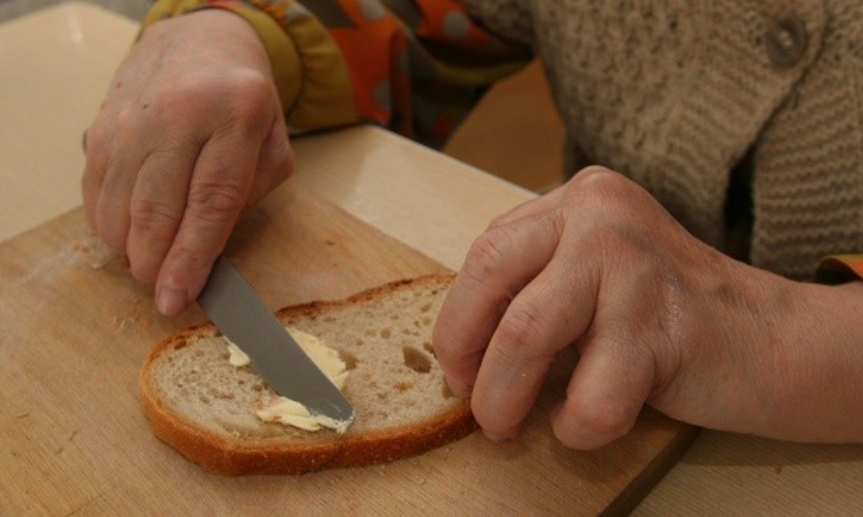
range pixel (368, 6) to the butter knife at (270, 345) (mm): 233
the butter knife vs pixel (368, 6) nearer camera: butter knife
pixel (157, 329) distance from lens (mm): 602
camera-to-pixel (136, 123) distance (mm): 614
pixel (602, 347) camera depth (mm): 502
